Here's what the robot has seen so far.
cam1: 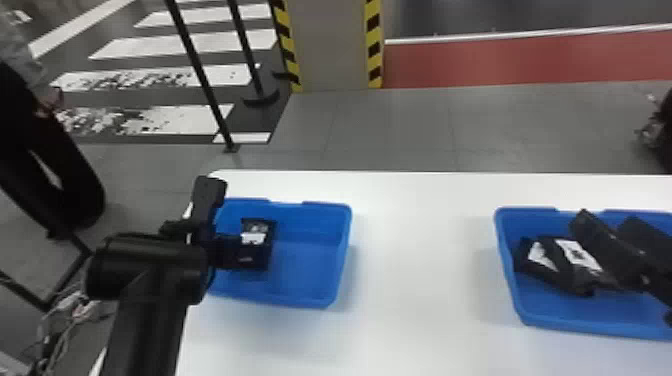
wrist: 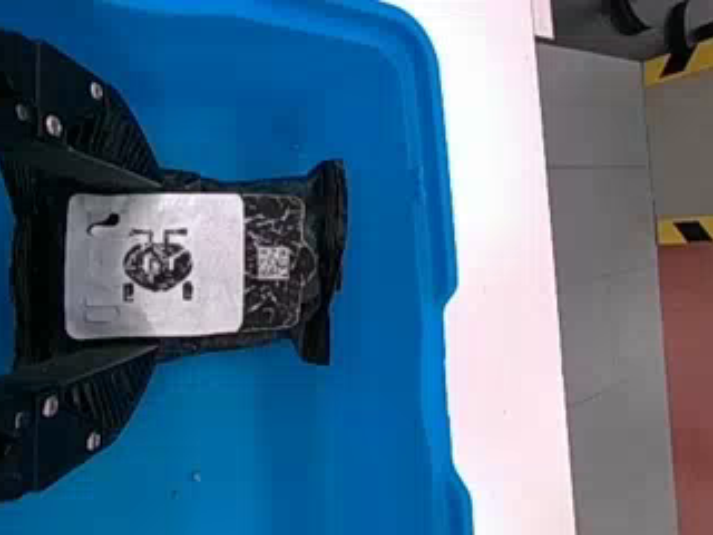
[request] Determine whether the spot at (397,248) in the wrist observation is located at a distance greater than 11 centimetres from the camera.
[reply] yes
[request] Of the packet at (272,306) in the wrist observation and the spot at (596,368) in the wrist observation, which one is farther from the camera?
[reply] the spot at (596,368) in the wrist observation
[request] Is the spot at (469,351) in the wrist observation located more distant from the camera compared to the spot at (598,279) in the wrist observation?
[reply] no
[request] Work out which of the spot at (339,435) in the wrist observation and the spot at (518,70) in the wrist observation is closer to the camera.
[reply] the spot at (339,435) in the wrist observation
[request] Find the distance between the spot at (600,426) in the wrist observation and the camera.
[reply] about 178.9 centimetres
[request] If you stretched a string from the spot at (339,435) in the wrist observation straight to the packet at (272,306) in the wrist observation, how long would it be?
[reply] about 8.2 centimetres
